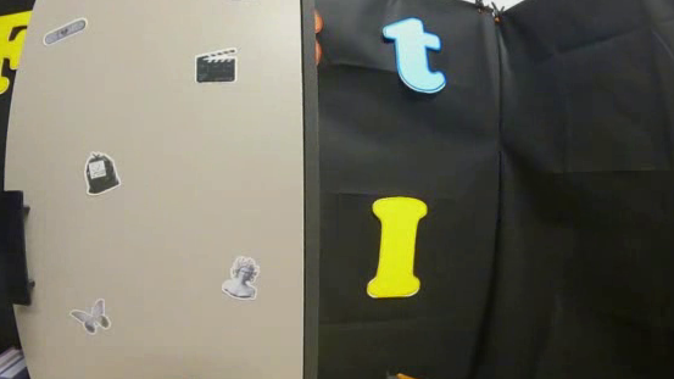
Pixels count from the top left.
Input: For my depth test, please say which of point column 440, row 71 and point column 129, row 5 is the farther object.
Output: I think point column 440, row 71.
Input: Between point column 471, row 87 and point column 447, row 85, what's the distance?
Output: Around 3.2 inches, point to point.
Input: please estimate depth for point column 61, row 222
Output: It's roughly 13.5 inches from the lens.
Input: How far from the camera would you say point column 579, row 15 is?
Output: Approximately 28.9 inches.
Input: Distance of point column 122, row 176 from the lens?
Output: That's 14.1 inches.
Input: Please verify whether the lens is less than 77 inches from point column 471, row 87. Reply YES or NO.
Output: YES
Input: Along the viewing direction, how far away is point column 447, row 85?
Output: 41.5 inches.
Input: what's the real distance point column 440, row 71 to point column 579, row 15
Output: Looks like 17.9 inches.
